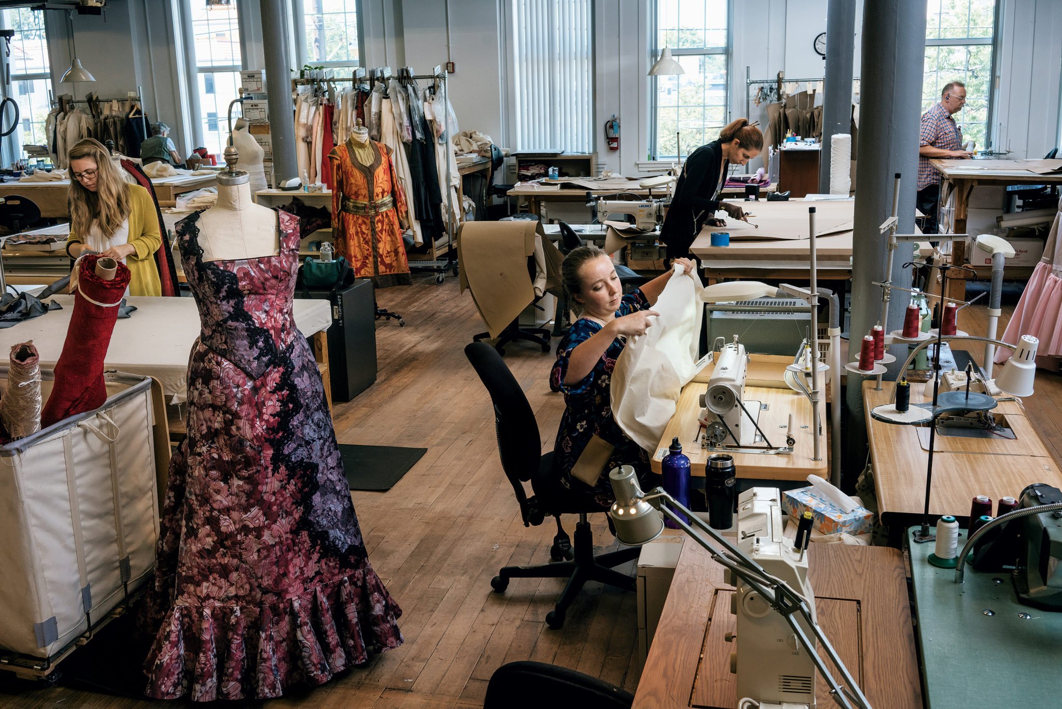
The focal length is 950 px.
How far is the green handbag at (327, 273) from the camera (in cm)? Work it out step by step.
Endpoints: (300, 273), (354, 273)
Actual size: about 29.9 cm
Apparent size = 354 - 300 = 54 px
Depth = focal length * actual size / apparent size = 950 * 29.9 / 54 = 526.0 cm
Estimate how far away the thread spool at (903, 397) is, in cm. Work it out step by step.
Endpoints: (903, 377), (901, 412)
Actual size: about 10.3 cm
Apparent size = sqrt((903 - 901)^2 + (412 - 377)^2) = 35 px
Depth = focal length * actual size / apparent size = 950 * 10.3 / 35 = 279.6 cm
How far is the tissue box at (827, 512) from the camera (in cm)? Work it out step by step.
Endpoints: (783, 496), (871, 530)
Actual size: about 23.3 cm
Apparent size = sqrt((871 - 783)^2 + (530 - 496)^2) = 94 px
Depth = focal length * actual size / apparent size = 950 * 23.3 / 94 = 235.5 cm
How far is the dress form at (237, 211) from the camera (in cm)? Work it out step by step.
Endpoints: (232, 146), (232, 259)
Actual size: about 32.8 cm
Apparent size = 259 - 146 = 113 px
Depth = focal length * actual size / apparent size = 950 * 32.8 / 113 = 275.8 cm
